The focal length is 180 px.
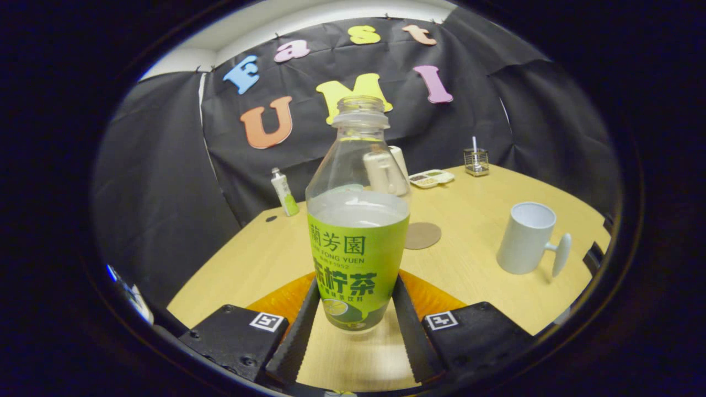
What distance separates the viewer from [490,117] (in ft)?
2.37

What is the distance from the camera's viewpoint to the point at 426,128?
2.600 ft

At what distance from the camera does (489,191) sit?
43.8 cm

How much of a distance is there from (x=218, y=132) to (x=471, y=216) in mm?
1195

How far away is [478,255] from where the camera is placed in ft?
0.74

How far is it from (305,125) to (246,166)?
39.2 cm

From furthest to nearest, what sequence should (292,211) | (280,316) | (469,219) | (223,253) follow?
1. (292,211)
2. (223,253)
3. (469,219)
4. (280,316)

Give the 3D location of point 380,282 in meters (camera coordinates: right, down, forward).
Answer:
(0.012, 0.051, 0.090)

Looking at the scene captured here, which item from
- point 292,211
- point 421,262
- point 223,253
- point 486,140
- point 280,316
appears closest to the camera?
point 280,316

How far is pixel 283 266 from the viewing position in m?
0.33

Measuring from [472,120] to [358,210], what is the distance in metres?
1.10

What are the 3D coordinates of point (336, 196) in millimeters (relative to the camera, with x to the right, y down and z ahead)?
(-10, -3, 82)

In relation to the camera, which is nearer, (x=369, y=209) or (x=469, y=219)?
(x=369, y=209)

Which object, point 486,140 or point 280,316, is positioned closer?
point 280,316

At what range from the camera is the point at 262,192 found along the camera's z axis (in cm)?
84.8

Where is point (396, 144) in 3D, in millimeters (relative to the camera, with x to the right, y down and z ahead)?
(191, -329, 821)

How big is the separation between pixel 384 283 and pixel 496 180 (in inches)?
26.16

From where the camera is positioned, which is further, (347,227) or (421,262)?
(421,262)

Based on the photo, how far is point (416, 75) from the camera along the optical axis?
69.1 cm

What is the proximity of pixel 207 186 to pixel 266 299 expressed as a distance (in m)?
0.92

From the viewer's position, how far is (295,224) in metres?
0.56

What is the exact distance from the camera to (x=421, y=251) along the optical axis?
0.29m

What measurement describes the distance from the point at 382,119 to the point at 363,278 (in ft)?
0.32
